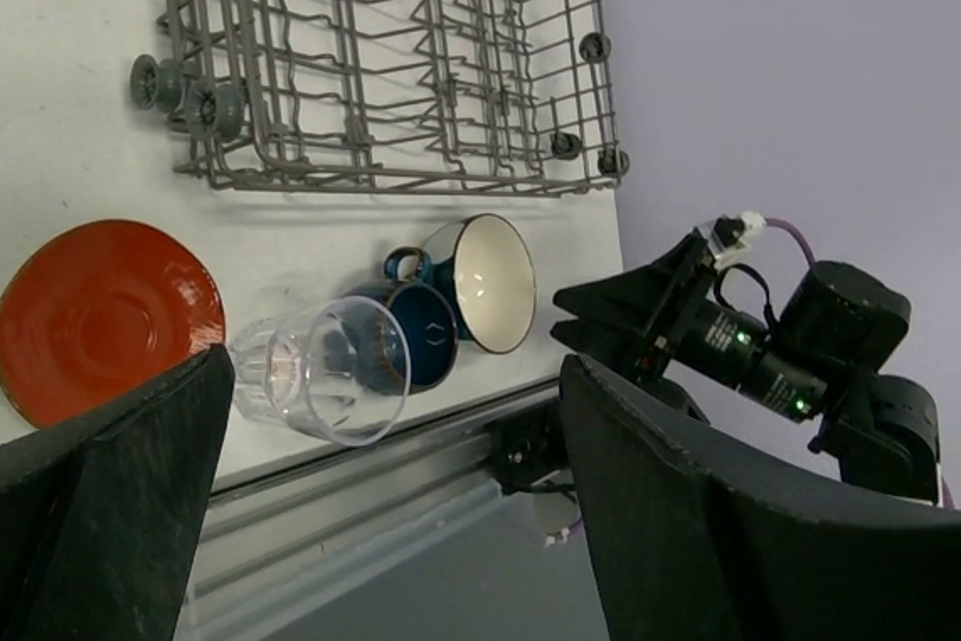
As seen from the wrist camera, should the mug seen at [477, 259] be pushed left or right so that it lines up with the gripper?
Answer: Left
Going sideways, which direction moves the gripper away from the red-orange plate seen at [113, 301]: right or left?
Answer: Right
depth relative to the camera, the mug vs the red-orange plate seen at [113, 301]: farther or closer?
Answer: Farther
